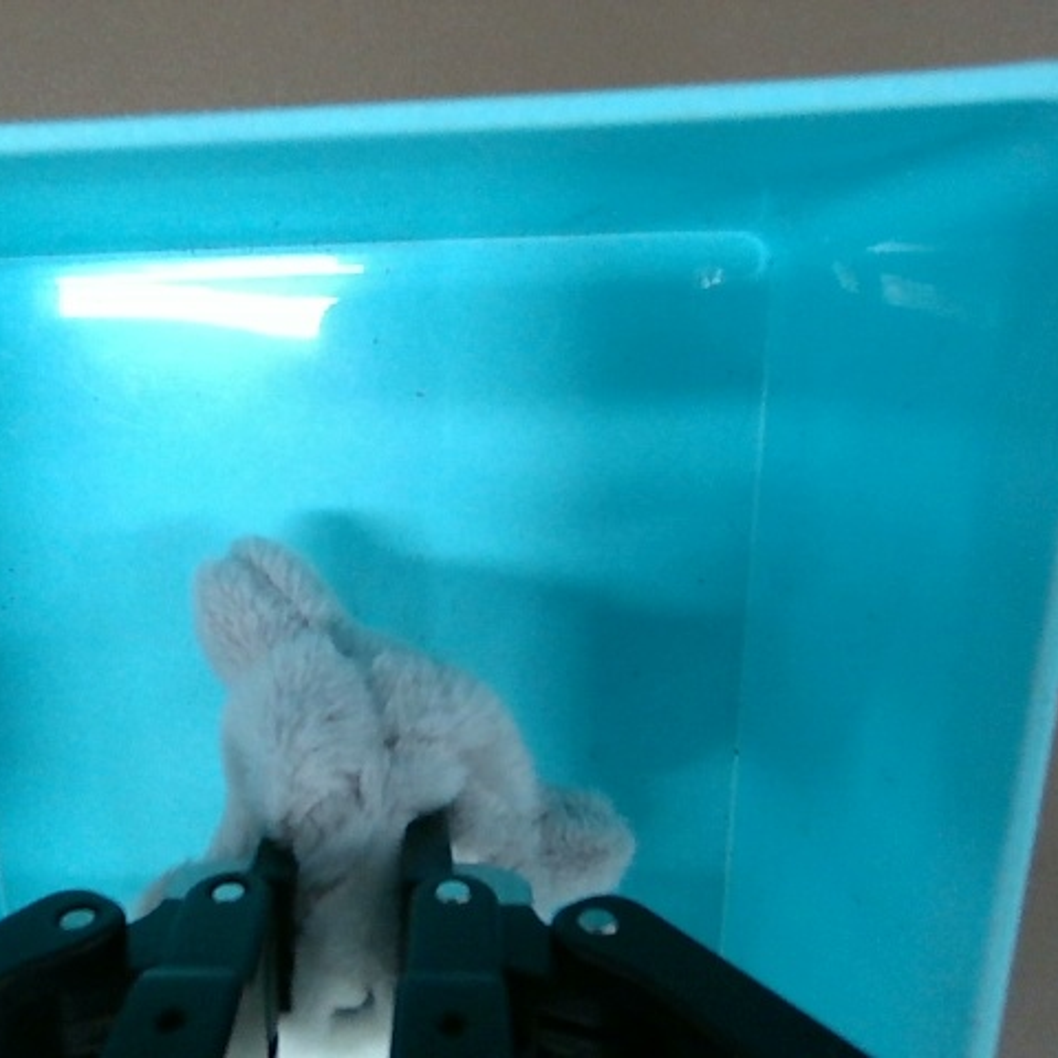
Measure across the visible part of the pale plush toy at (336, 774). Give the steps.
True span ≈ 5.8 cm
Edges: (204, 864), (478, 679)
Span in pixels = sqrt((478 - 204)^2 + (864 - 679)^2) = 331 px
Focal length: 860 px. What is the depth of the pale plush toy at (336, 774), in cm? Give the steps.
Distance = focal length * true span / span in pixels = 860 * 5.8 / 331 = 15.1 cm
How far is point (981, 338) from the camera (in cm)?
13.6
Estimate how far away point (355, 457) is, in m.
0.220
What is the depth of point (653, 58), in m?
0.193
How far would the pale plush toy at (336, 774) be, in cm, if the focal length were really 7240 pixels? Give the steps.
Distance = focal length * true span / span in pixels = 7240 * 5.8 / 331 = 126.9 cm
